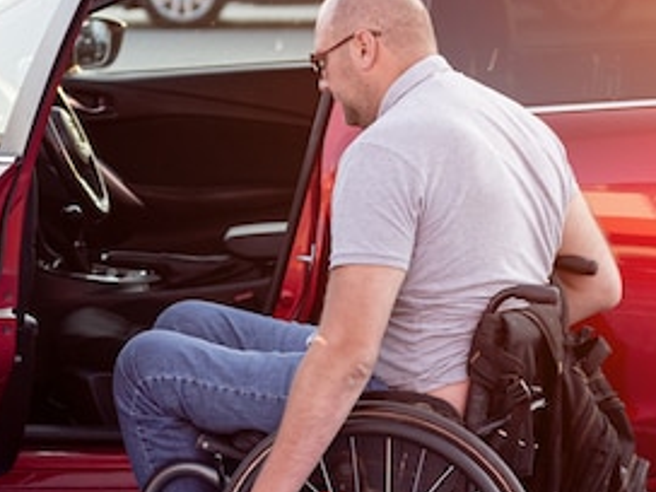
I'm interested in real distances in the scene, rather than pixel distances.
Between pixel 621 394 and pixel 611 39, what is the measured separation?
2.66ft

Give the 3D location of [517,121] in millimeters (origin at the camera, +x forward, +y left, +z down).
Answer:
(5493, -375, -246)

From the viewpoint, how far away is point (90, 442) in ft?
20.1

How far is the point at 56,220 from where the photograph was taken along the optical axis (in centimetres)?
681

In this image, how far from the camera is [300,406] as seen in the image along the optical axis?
5182 millimetres

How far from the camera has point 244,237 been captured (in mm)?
6777

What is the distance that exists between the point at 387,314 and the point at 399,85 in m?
0.48

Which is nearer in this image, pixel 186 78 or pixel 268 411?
pixel 268 411

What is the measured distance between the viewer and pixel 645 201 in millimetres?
5939

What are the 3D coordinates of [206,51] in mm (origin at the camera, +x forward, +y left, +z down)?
(19967, 880, -1402)

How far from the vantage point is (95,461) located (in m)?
6.08

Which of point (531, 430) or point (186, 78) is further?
point (186, 78)

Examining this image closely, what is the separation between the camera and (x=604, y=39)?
6.20 meters

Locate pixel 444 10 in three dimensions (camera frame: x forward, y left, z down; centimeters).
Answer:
(620, -26, -53)

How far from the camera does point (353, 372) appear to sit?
5.18 meters

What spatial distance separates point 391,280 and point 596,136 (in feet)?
3.16

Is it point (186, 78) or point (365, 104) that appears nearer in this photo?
point (365, 104)

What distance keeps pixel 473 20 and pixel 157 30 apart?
15.5m

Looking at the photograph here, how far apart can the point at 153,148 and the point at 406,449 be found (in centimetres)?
246

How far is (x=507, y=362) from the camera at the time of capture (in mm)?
5311

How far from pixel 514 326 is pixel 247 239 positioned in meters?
1.59
